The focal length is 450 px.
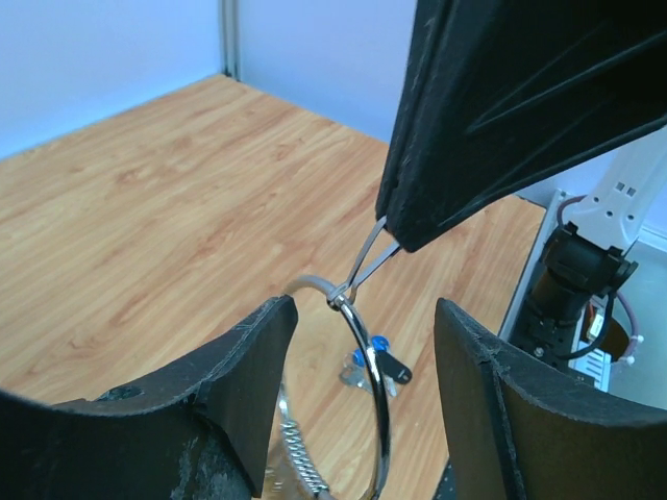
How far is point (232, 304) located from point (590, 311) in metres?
0.45

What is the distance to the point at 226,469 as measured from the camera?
8.5cm

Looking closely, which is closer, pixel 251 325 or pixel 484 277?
pixel 251 325

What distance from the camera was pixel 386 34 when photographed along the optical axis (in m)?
0.79

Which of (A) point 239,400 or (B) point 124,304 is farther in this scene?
(B) point 124,304

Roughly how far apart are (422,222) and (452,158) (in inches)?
0.77

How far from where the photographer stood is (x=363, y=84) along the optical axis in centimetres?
87.2

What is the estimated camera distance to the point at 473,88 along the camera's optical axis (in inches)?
3.97

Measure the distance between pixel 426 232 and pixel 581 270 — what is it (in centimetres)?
40.9

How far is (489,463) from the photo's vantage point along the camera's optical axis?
0.08 m

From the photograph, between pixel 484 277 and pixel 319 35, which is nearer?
pixel 484 277

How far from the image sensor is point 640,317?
57.5 centimetres

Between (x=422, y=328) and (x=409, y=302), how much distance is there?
0.04m

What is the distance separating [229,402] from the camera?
0.09 metres

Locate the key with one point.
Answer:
(366, 259)

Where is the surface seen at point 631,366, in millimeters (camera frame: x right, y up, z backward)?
(357, -139, -512)

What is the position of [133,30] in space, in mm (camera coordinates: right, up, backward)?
(-335, 369, -779)

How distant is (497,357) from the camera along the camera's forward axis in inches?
3.67
